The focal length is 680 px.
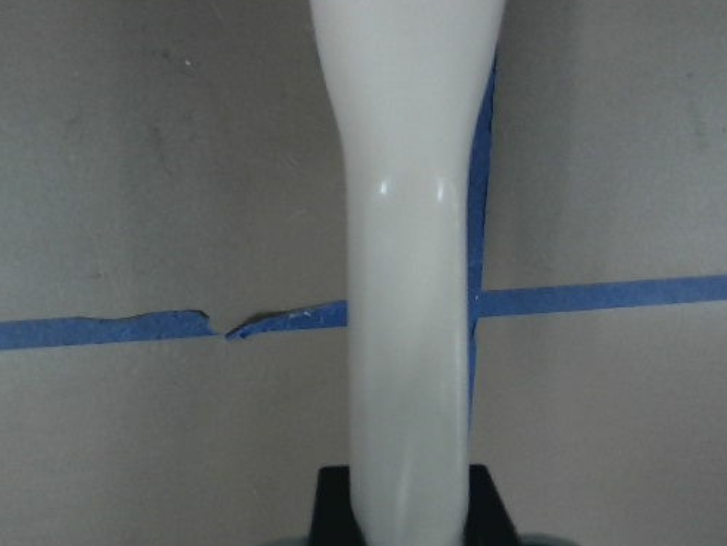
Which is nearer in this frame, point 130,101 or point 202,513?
point 130,101

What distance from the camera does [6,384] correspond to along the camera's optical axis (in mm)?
216

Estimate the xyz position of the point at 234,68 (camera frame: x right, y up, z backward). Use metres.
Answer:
(-0.035, 0.056, -0.183)

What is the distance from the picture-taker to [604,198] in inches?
8.40

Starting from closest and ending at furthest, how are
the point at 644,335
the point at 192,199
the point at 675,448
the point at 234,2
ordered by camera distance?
the point at 234,2
the point at 192,199
the point at 644,335
the point at 675,448

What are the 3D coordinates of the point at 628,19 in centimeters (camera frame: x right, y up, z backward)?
(7.5, 7.2, -19.0)

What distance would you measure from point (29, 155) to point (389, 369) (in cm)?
12.3

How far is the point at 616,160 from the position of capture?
0.683 ft

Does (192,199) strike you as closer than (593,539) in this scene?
Yes

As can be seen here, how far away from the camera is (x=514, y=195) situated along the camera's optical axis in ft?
0.69

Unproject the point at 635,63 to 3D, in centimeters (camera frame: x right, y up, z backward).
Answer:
(7.9, 6.1, -19.6)

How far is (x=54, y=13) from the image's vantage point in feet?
0.56

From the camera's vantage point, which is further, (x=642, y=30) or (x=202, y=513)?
(x=202, y=513)

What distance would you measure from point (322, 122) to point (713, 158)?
0.405 ft

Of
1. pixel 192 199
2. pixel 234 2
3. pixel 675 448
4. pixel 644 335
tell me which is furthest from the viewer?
pixel 675 448

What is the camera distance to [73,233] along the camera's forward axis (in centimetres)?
19.7

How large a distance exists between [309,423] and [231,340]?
0.04 m

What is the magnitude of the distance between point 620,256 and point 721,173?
4.0 cm

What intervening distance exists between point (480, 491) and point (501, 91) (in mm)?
111

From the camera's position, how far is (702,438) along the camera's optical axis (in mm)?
264

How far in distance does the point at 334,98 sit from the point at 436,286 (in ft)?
0.14

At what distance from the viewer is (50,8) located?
0.17 meters

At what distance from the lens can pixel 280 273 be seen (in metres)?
0.21
